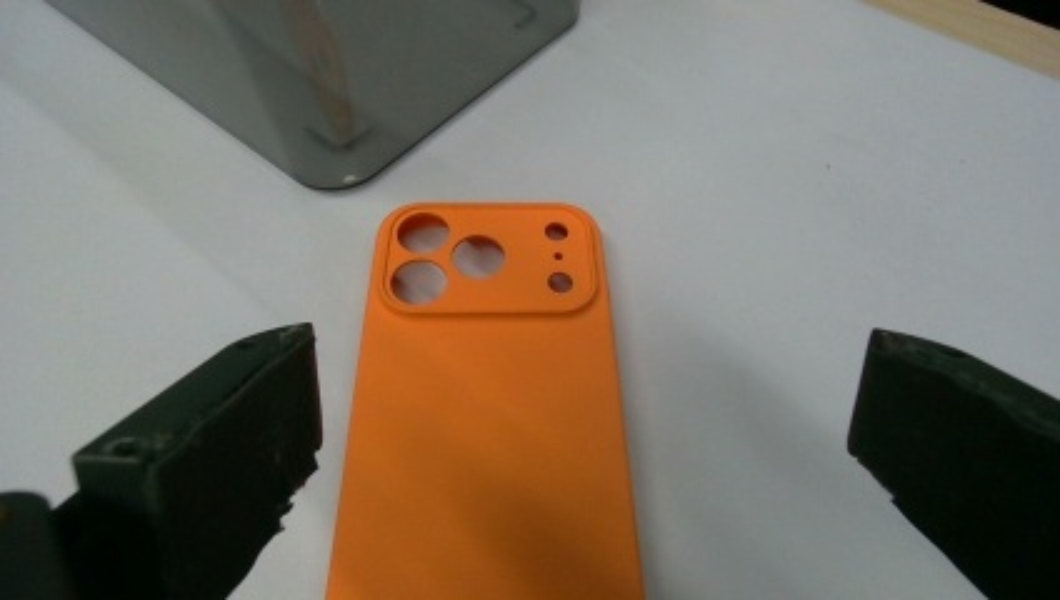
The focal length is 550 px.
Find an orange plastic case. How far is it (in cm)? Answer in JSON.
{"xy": [488, 501], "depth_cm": 13.8}
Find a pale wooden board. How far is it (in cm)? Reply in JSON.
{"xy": [1003, 36], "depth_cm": 29.5}
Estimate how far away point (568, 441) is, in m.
0.147
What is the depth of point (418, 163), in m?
0.210
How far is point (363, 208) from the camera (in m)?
0.197
